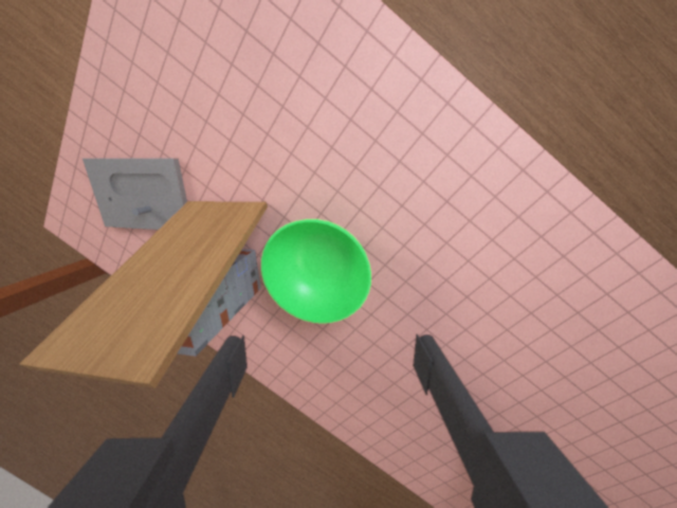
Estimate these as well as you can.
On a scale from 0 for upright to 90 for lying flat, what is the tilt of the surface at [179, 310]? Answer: About 23°.
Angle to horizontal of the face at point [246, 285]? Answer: About 90°.
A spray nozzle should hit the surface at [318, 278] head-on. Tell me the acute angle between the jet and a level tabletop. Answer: About 84°.
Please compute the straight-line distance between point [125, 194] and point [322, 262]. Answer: About 328 mm.
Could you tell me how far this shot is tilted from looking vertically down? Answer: About 23°.
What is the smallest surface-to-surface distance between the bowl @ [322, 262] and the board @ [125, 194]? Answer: About 147 mm.
